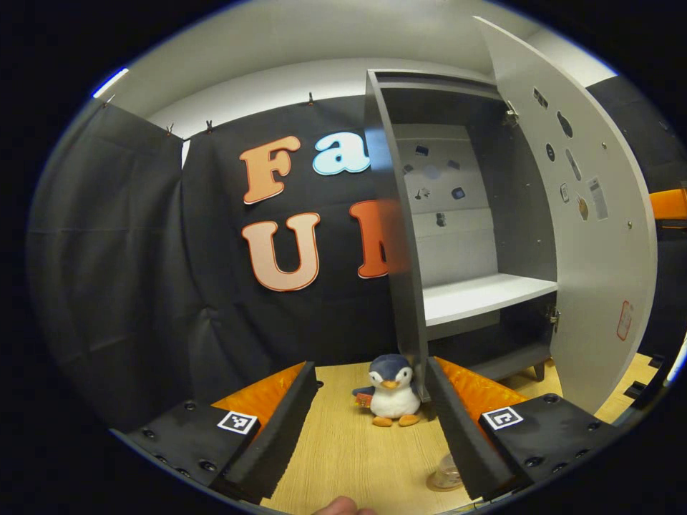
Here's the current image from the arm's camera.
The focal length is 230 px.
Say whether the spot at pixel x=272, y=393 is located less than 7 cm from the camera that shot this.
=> no
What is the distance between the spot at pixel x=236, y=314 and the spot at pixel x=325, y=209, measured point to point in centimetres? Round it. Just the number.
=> 61
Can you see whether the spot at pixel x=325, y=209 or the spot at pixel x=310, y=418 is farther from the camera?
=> spot at pixel x=325, y=209
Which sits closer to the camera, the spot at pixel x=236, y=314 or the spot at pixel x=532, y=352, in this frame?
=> spot at pixel x=532, y=352
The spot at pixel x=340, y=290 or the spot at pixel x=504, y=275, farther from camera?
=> spot at pixel x=340, y=290
